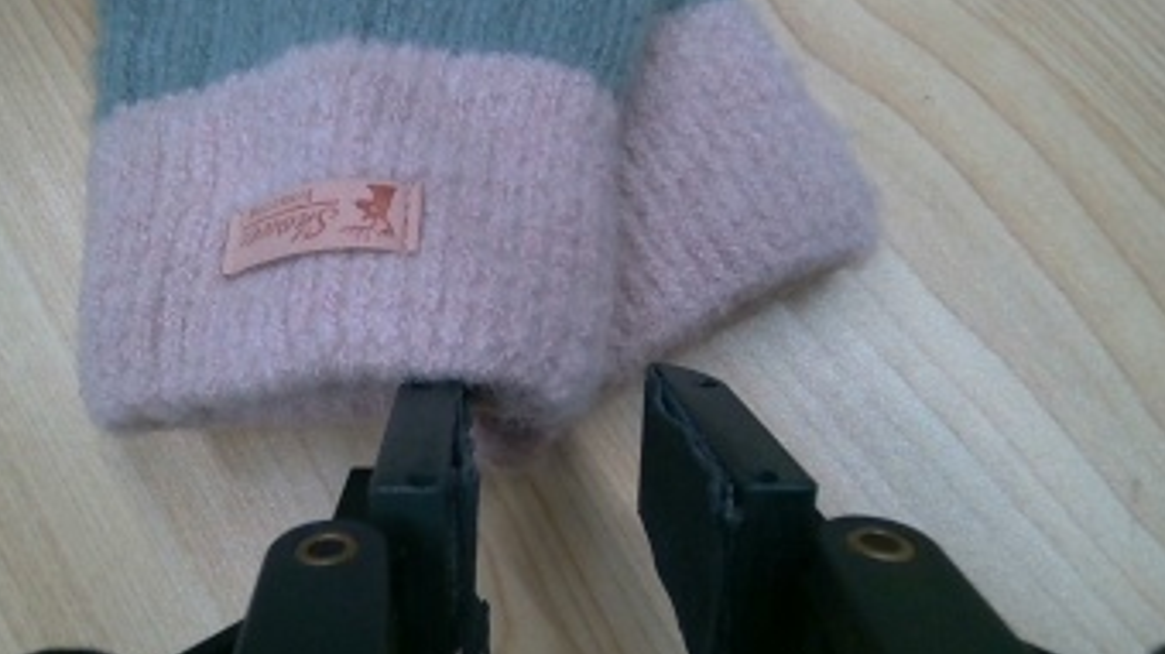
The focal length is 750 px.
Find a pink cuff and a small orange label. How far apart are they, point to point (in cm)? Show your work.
Pink cuff: at (351, 272), depth ≈ 10.4 cm
Small orange label: at (323, 227), depth ≈ 10.6 cm
Offset across the image ≈ 0.8 cm
Depth offset = 10.6 - 10.4 = 0.2 cm
Distance = √(offset across the image² + depth offset²) = √(0.8² + 0.2²) = 0.8 cm
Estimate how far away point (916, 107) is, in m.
0.14
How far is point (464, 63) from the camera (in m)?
0.11
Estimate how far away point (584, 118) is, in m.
0.11
